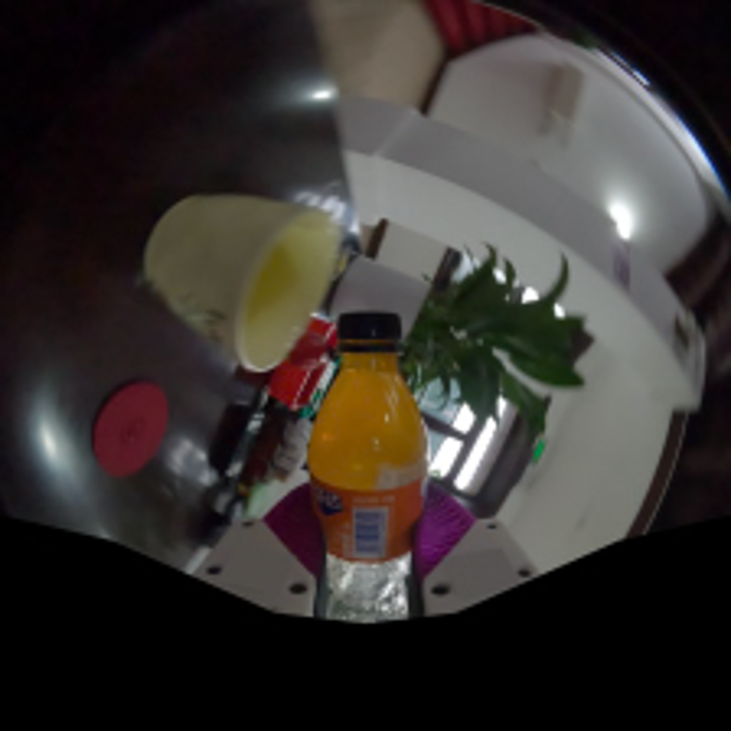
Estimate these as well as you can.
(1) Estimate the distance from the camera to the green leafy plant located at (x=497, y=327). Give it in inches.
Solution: 19 inches
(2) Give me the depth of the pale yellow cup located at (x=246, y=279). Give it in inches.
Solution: 4 inches
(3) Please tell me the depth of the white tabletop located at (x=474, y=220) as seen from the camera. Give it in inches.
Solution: 42 inches
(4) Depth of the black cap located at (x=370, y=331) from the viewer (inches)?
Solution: 4 inches
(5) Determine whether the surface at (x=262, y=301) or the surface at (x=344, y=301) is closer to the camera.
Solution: the surface at (x=262, y=301)
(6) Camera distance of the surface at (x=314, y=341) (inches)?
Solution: 7 inches
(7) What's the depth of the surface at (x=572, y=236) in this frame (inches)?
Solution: 34 inches
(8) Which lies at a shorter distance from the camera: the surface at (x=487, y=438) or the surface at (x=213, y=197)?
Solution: the surface at (x=213, y=197)
